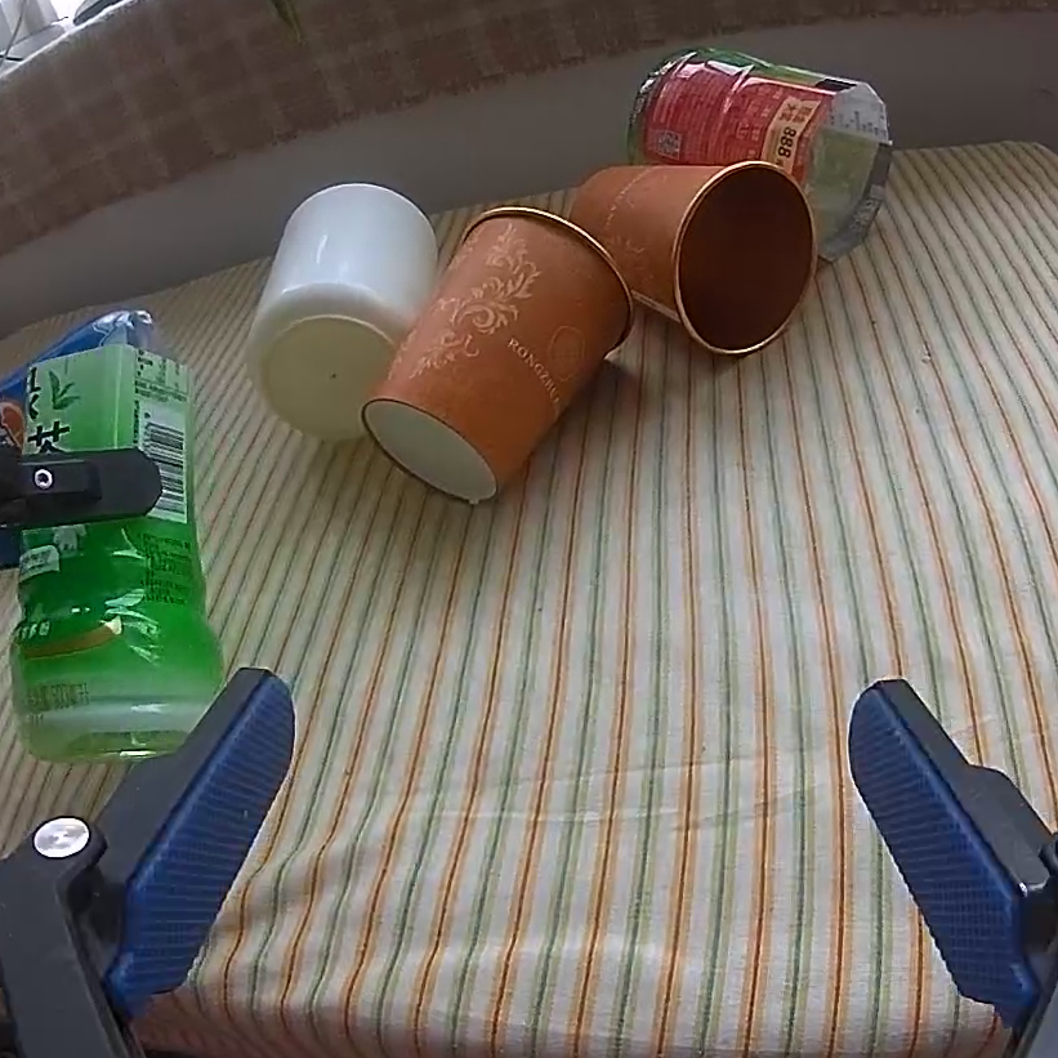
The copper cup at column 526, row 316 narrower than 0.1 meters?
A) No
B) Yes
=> B
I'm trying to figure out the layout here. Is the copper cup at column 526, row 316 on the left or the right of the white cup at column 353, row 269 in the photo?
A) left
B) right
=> B
